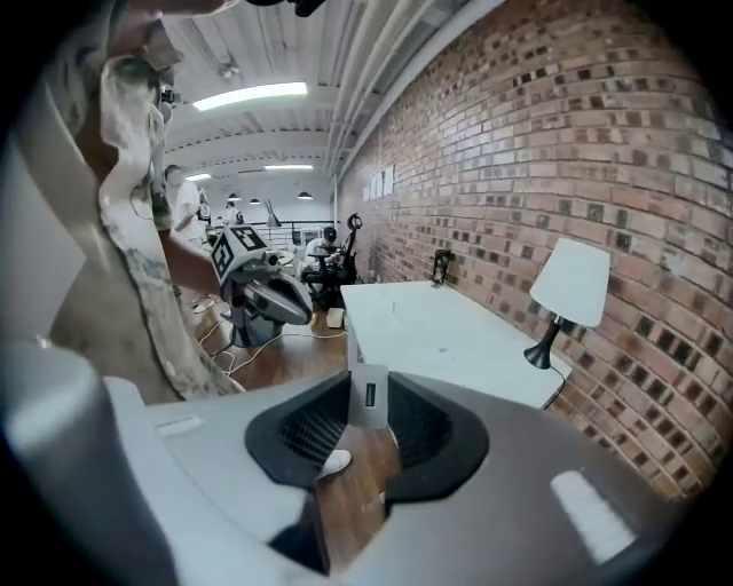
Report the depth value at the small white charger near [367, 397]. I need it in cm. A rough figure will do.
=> around 10 centimeters
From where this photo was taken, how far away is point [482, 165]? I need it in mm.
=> around 585 millimeters
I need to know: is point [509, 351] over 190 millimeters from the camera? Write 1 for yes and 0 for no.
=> 1
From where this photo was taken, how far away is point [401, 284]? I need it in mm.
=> around 905 millimeters
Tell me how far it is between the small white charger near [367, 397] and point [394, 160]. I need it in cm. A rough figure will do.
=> around 184 centimeters
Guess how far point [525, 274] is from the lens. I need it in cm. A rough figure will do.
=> around 49 centimeters
